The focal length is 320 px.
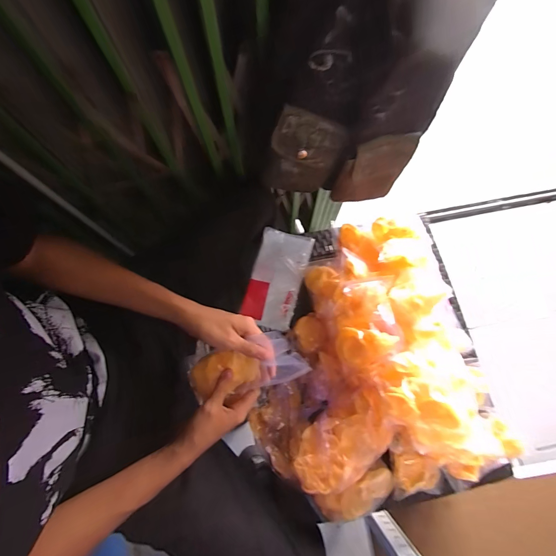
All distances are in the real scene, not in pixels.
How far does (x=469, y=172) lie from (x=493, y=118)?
21.0cm

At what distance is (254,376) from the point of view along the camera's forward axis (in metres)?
0.462

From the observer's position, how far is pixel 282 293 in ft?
2.146

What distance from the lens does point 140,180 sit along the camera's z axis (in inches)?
25.41

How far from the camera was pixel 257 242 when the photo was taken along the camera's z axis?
64.6cm

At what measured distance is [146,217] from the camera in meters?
0.800

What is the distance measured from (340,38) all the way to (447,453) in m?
0.623

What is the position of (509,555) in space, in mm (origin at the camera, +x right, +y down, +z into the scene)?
(446, 534, 607)

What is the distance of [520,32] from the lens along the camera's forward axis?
1125 millimetres

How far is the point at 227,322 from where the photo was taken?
0.427m

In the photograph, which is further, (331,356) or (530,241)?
(530,241)

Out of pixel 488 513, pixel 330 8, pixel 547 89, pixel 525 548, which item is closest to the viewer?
pixel 330 8

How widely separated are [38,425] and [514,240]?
1.429 metres

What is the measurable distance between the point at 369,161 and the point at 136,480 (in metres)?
0.590

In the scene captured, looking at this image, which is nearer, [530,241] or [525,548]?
[525,548]

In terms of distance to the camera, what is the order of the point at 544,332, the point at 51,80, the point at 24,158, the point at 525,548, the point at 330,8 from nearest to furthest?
the point at 330,8, the point at 51,80, the point at 24,158, the point at 525,548, the point at 544,332

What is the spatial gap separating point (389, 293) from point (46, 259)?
18.87 inches

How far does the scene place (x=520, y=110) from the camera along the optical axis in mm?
1184

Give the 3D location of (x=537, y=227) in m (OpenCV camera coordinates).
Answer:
(0.966, -0.188, 1.175)

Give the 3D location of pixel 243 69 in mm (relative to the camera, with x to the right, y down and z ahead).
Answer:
(-51, -305, 461)

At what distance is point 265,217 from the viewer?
636 millimetres

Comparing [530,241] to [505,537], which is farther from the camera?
[530,241]

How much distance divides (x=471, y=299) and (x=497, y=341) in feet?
0.517
